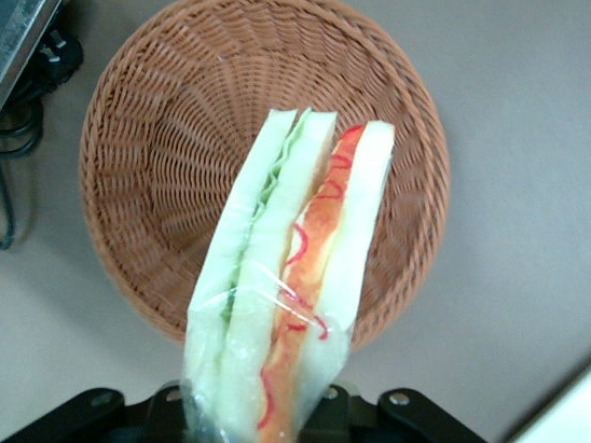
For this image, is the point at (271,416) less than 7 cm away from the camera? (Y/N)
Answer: N
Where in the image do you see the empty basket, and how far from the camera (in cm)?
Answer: (157,174), 38.3 cm
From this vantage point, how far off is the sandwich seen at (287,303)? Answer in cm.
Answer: 11.0
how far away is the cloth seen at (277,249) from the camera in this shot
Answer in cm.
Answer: Not in the image
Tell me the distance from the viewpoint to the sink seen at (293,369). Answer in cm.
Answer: Sink not visible
